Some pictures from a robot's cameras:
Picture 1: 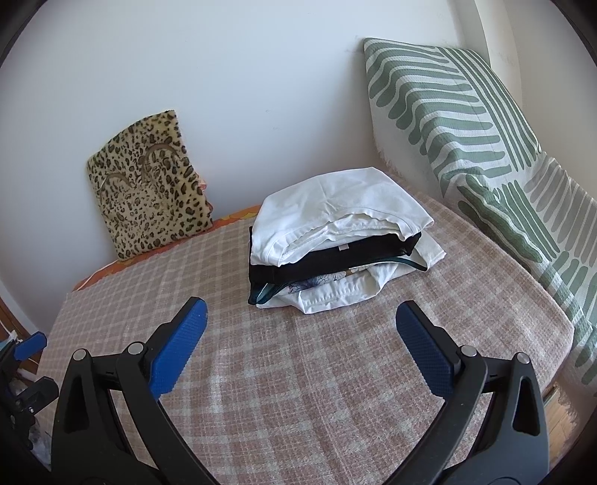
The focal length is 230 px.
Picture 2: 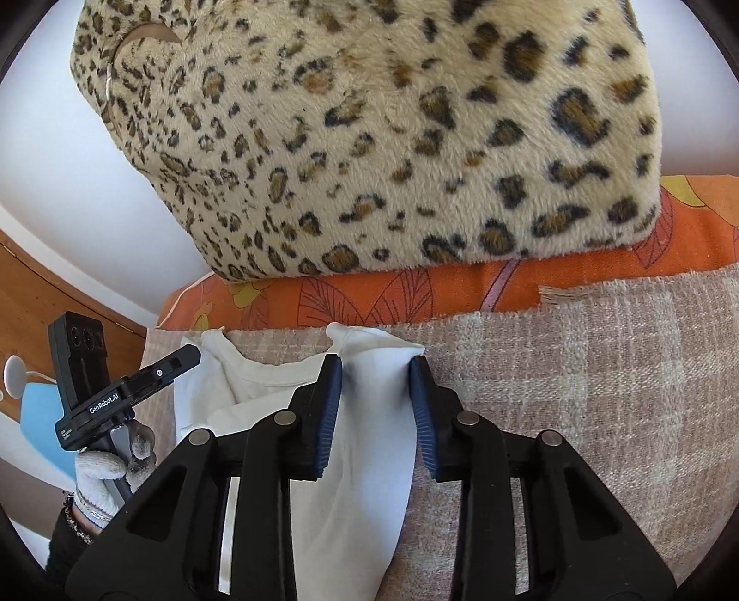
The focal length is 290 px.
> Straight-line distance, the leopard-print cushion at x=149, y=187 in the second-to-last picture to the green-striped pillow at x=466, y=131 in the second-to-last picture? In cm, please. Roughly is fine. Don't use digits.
Eighty-seven centimetres.
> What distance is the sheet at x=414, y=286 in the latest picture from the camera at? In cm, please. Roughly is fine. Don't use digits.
Fifteen centimetres.
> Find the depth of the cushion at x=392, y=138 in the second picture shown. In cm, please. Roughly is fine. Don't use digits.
Eleven centimetres.
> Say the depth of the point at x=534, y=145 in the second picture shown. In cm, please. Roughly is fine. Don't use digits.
Eight centimetres.
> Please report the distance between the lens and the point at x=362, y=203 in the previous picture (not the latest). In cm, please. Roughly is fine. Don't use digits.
Thirty-three centimetres.
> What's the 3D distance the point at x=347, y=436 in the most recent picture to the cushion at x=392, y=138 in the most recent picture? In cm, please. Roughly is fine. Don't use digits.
Thirteen centimetres.
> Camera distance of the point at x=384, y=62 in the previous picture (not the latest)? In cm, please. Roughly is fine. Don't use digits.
Forty-seven centimetres.
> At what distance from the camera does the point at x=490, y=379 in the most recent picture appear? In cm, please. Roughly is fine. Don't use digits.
Ten centimetres.
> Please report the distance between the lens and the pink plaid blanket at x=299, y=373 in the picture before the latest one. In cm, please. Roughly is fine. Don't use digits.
Twenty-three centimetres.
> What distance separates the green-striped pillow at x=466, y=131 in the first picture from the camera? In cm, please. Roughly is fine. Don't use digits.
Forty-four centimetres.
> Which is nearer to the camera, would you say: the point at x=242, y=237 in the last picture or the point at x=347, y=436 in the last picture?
The point at x=347, y=436 in the last picture.
